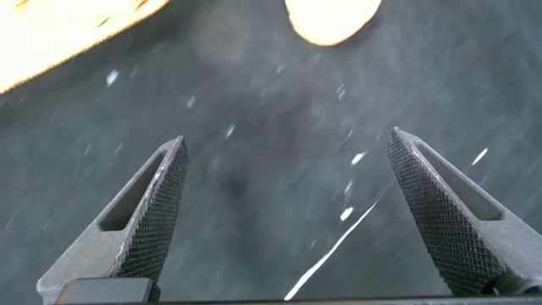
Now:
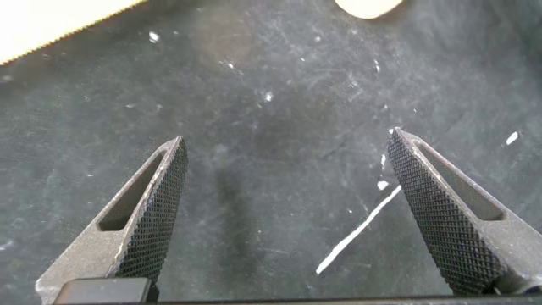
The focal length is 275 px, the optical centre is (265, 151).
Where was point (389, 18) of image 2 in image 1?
[350, 43]
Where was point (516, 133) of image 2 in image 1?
[486, 150]
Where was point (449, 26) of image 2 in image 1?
[414, 47]
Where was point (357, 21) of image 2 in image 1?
[321, 47]
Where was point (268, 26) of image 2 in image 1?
[230, 57]
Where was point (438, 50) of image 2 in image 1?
[403, 71]
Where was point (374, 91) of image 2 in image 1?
[338, 116]
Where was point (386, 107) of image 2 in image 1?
[350, 132]
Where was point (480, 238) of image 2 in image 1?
on the gripper
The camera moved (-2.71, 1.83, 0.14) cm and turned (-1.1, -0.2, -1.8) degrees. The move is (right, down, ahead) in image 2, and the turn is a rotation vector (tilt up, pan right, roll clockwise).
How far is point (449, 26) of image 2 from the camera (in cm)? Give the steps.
Same point in image 1: (414, 47)
Lens distortion: small
Corrected for the turn = (414, 47) rotated by (1.1, 0.2, 1.8) degrees = (420, 46)
Shift in x = 420 - 449 = -29 px
Pixels from centre = 420 - 265 = 155 px
Depth = (focal length * move right - pixels from centre * move ahead) / shift = (275 * (-2.71) - 155 * 0.14) / (-29) = (-745.25 - 21.7) / (-29) = -766.95 / (-29) = 26.4 cm
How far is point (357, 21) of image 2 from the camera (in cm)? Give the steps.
Same point in image 1: (321, 47)
Lens distortion: small
Corrected for the turn = (321, 47) rotated by (1.1, 0.2, 1.8) degrees = (326, 43)
Shift in x = 326 - 357 = -31 px
Pixels from centre = 326 - 265 = 61 px
Depth = (focal length * move right - pixels from centre * move ahead) / shift = (275 * (-2.71) - 61 * 0.14) / (-31) = (-745.25 - 8.54) / (-31) = -753.79 / (-31) = 24.3 cm
